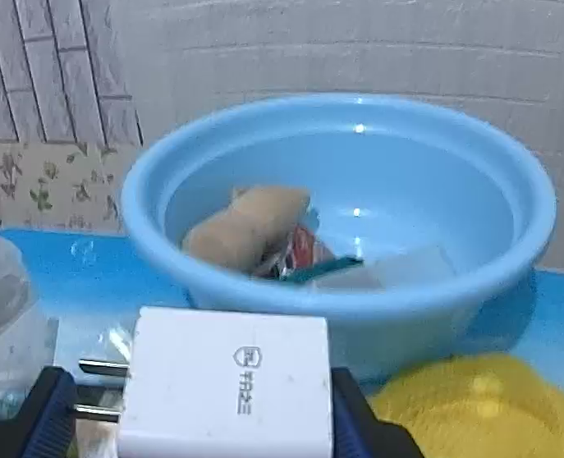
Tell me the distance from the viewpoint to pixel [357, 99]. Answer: 392 millimetres.
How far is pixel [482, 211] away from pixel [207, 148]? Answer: 199 millimetres.
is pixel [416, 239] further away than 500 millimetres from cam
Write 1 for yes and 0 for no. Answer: 0
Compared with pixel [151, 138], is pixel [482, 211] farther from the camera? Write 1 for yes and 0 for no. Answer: 0
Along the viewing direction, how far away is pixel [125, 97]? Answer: 815 millimetres.
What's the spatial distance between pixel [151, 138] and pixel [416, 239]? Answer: 606 millimetres.
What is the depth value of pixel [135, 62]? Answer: 773 millimetres.
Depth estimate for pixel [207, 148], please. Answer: 362 millimetres.
